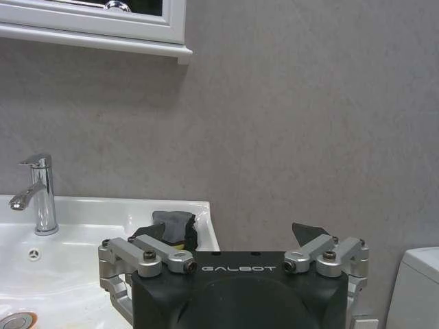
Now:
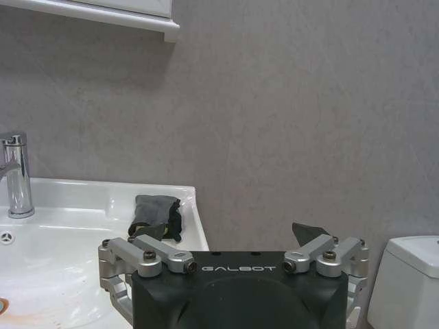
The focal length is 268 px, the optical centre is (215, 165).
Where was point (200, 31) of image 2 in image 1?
[211, 53]
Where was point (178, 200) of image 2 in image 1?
[193, 215]
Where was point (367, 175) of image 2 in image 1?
[380, 186]
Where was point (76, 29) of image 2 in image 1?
[95, 57]
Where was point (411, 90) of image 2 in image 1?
[423, 100]
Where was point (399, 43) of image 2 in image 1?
[408, 55]
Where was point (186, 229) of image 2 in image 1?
[202, 244]
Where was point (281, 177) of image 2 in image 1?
[293, 190]
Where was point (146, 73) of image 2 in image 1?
[161, 95]
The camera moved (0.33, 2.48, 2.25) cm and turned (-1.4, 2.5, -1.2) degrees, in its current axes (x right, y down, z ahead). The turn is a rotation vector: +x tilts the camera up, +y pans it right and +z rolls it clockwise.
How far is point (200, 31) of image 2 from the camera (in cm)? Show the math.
Same point in image 1: (211, 53)
Lens distortion: small
With the camera's turn undone = (211, 53) rotated by (1.4, -2.5, 1.2) degrees = (202, 45)
Shift in y = 45 - 31 = 14 px
Pixels from centre = 45 - 165 = -120 px
Depth = (focal length × move down - pixels from centre × move ahead) / shift = (268 × 2.48 - (-120) × 2.25) / 14 = (664.64 - (-270)) / 14 = 934.64 / 14 = 66.8 cm
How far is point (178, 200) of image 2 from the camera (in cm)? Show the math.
Same point in image 1: (193, 215)
Lens distortion: small
With the camera's turn undone = (193, 215) rotated by (1.4, -2.5, 1.2) degrees = (180, 208)
Shift in y = 208 - 200 = 8 px, too small to triangulate
Estimated depth ≈ 67.7 cm
